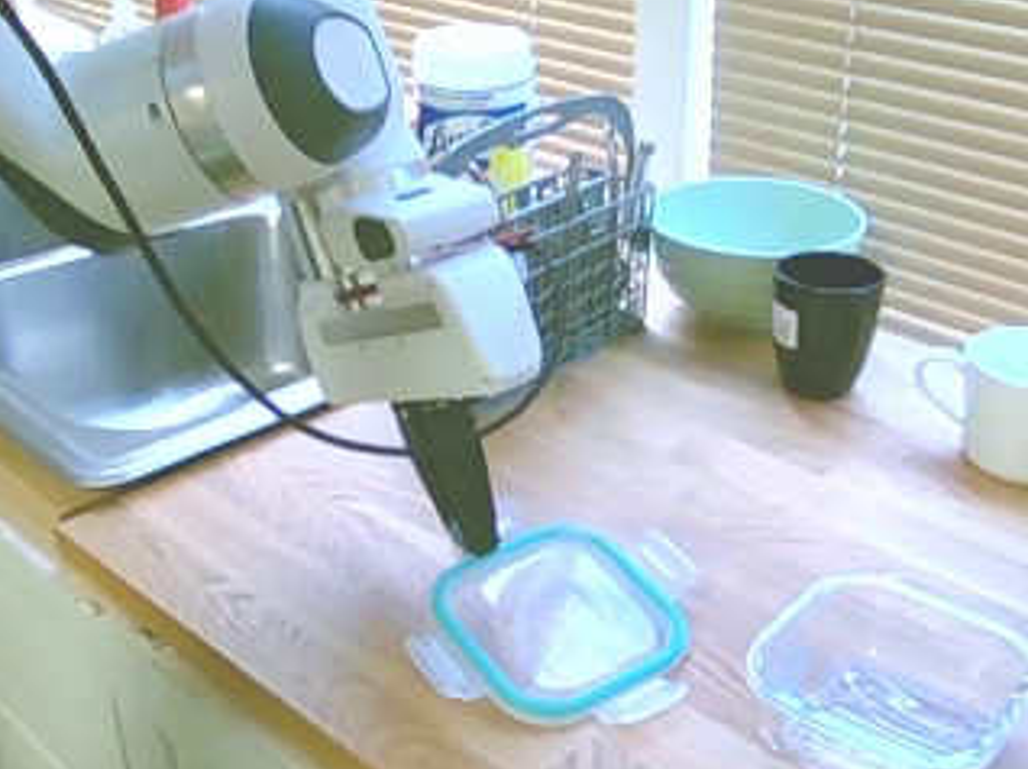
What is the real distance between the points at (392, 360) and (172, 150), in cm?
17.9
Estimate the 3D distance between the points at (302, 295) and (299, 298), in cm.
0.7
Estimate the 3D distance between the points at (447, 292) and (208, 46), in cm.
15.8
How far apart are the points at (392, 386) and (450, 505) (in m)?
0.078
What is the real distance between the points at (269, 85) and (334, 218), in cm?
10.9
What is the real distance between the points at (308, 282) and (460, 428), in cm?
13.3
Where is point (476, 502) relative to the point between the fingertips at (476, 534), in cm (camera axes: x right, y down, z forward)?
0.1, -2.0, -1.5
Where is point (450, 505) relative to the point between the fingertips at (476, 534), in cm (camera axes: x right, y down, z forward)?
-1.4, -1.8, -1.0
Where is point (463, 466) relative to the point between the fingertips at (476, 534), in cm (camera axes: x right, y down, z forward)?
-0.6, -4.1, -2.5
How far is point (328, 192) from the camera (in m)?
0.666
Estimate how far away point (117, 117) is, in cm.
58.1
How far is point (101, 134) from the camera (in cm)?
58.5
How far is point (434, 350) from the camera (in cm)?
67.5
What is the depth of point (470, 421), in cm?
72.9
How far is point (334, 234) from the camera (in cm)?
66.7
